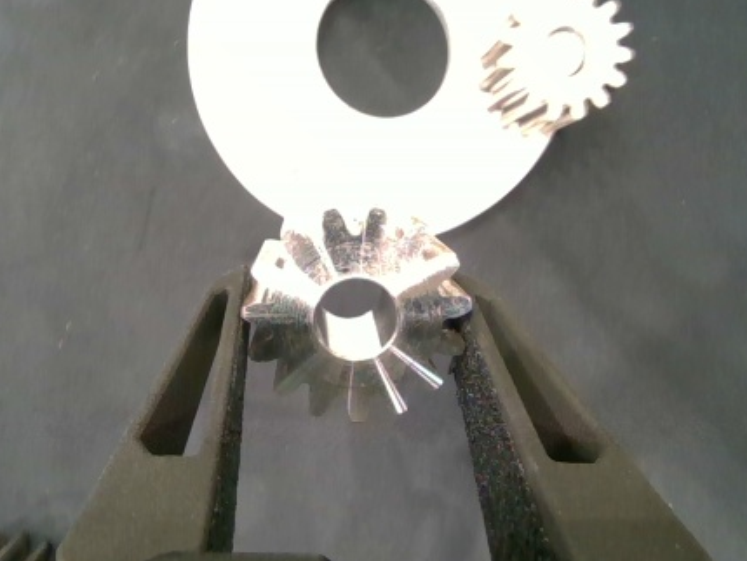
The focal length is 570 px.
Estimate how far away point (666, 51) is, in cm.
21.7
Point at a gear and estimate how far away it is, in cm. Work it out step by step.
Location: (556, 54)
Endpoints: (483, 63), (620, 63)
Size in pixels = 620 - 483 = 137 px
True size ≈ 4.4 cm
Distance = focal length · true size / size in pixels = 570 · 4.4 / 137 = 18.3 cm
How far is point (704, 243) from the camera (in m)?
0.225
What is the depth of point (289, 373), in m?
0.108
